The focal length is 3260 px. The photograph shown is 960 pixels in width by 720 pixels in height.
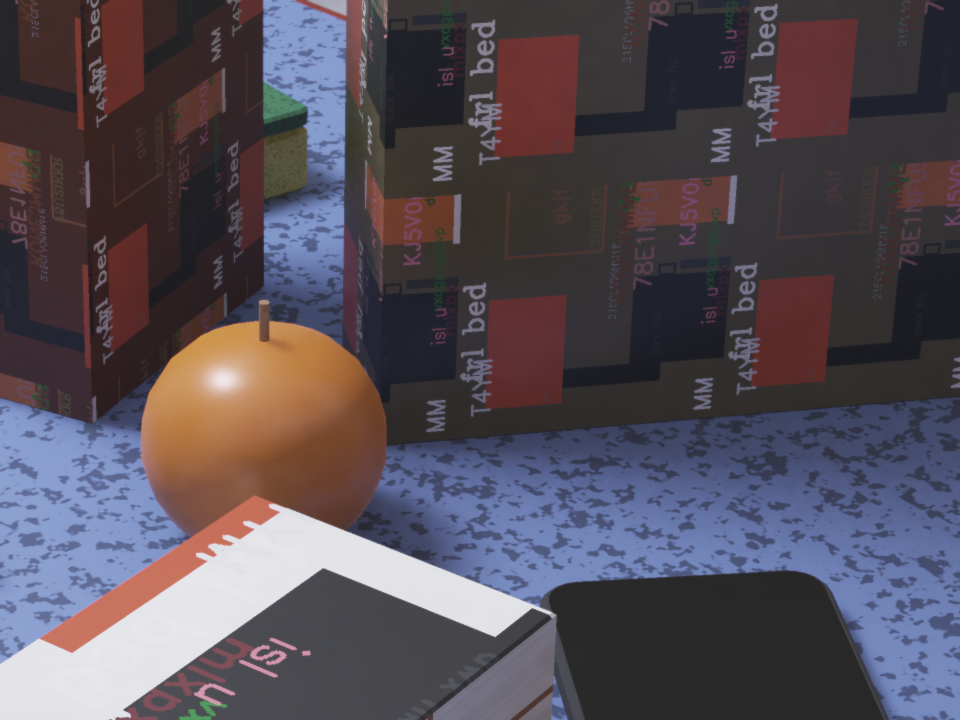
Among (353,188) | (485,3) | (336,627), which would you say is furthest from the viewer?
(353,188)

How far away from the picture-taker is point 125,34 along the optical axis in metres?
0.825

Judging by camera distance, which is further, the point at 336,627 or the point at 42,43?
the point at 42,43

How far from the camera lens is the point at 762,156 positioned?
83.6cm

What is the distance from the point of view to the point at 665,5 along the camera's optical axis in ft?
2.657

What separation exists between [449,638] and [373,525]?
116 millimetres

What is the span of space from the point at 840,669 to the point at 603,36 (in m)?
0.171

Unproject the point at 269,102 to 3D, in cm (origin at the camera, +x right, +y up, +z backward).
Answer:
(-6.3, 7.7, -97.7)

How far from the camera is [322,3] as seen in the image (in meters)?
3.016

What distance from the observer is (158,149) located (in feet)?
2.804

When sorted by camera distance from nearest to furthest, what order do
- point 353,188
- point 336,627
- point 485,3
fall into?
point 336,627, point 485,3, point 353,188

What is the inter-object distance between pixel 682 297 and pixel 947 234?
7.3cm

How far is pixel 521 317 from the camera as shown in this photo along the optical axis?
843 millimetres

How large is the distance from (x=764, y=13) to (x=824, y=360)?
10.4 cm

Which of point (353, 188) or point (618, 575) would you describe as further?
point (353, 188)

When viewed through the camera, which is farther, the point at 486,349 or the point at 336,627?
the point at 486,349

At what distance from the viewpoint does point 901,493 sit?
84.0cm

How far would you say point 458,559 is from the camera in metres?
0.805

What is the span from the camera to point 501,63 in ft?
2.649

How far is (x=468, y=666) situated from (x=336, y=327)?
230 millimetres

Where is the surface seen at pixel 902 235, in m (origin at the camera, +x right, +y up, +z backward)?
(0.111, 0.033, -0.857)

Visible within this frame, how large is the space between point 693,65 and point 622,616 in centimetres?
14.5

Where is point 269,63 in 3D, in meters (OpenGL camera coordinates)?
(-0.069, 0.098, -1.072)
